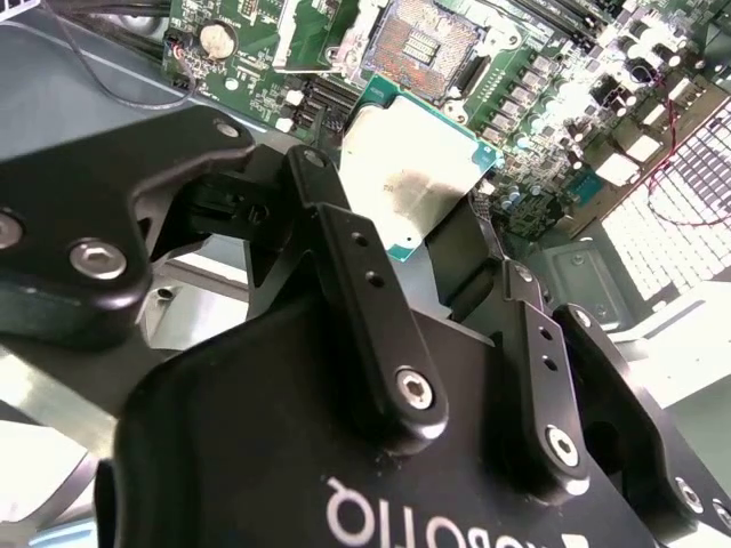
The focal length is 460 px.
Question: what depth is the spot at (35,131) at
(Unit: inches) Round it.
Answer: About 8 in from the camera.

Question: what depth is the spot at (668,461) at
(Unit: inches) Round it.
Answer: About 4 in from the camera.

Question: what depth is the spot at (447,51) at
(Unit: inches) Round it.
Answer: About 11 in from the camera.

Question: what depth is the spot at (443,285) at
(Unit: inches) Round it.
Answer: About 6 in from the camera.

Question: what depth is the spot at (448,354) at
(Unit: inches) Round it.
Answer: About 4 in from the camera.

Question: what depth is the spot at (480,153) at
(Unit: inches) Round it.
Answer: About 6 in from the camera.

